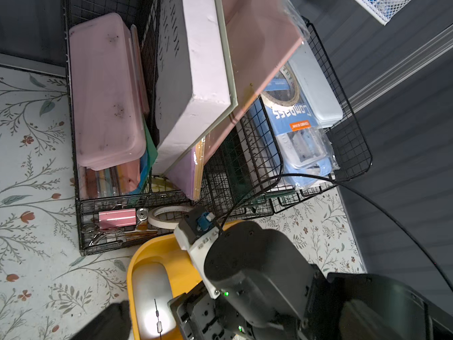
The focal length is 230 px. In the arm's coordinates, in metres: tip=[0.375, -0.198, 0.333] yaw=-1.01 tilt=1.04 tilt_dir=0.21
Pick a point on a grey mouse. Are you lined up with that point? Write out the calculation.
Grey mouse: pixel (151, 282)
Where the gripper would land, going straight down: (125, 310)
Error right in the image ~ 0.025 m
Error up in the image ~ 0.035 m
Image right, in the arm's axes = (cos(yaw), sin(yaw)) = (cos(-1.01), sin(-1.01)) = (0.532, -0.847)
Image up, in the arm's axes = (-sin(yaw), cos(yaw)) = (0.847, 0.532)
Move = error right * image right + error up * image up = 0.025 * (0.532, -0.847) + 0.035 * (0.847, 0.532) = (0.043, -0.003) m
New position = tip + move = (0.375, -0.198) + (0.043, -0.003) = (0.418, -0.201) m
Distance to move = sqrt(0.043**2 + (-0.003)**2) = 0.043 m
Lined up (within 0.02 m)? 0.043 >= 0.02, so no
